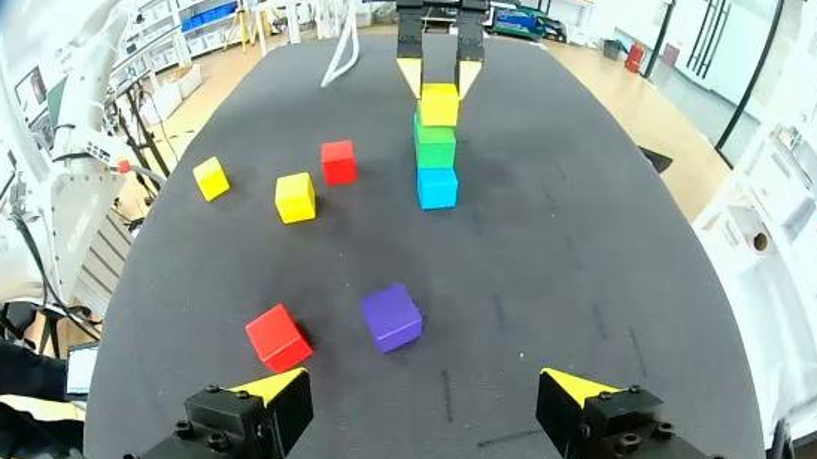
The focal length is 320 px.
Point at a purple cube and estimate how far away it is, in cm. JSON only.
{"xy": [394, 319], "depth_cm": 18.6}
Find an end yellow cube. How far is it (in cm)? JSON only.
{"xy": [442, 96], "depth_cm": 23.4}
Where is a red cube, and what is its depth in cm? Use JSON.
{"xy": [279, 342], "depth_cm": 17.1}
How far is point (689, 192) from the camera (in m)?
1.66
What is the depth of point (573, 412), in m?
0.07
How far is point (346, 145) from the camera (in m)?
0.28
